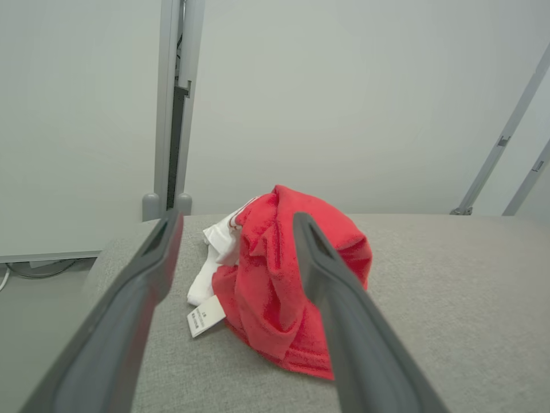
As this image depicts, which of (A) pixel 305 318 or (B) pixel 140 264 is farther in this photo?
(A) pixel 305 318

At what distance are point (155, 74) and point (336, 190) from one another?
22.45 inches

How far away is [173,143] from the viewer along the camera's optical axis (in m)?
0.604

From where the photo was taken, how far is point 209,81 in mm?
561

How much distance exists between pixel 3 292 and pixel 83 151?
0.393 meters

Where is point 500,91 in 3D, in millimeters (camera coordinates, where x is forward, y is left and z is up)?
(903, -679, 348)

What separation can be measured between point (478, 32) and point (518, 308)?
29.30 inches

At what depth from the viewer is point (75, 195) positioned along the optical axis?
1.839ft

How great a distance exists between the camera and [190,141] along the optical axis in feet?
2.000

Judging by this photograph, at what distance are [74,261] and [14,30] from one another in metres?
0.540

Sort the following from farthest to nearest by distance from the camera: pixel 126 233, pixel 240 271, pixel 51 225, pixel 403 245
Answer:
1. pixel 51 225
2. pixel 403 245
3. pixel 126 233
4. pixel 240 271

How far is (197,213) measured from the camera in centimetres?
71.2

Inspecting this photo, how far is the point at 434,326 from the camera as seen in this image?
277mm

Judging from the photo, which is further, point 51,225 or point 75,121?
point 51,225

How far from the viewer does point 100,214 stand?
1.987 ft

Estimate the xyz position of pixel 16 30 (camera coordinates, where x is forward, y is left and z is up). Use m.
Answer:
(0.392, 0.420, 0.289)

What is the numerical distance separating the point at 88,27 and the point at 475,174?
1236 mm

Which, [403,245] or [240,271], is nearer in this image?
[240,271]

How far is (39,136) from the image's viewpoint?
18.84 inches

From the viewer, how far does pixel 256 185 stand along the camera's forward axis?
740 millimetres

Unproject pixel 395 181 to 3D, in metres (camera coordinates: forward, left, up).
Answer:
(0.934, -0.375, 0.079)

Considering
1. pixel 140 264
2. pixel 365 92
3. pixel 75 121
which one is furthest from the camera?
pixel 365 92

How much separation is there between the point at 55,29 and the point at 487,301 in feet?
2.381
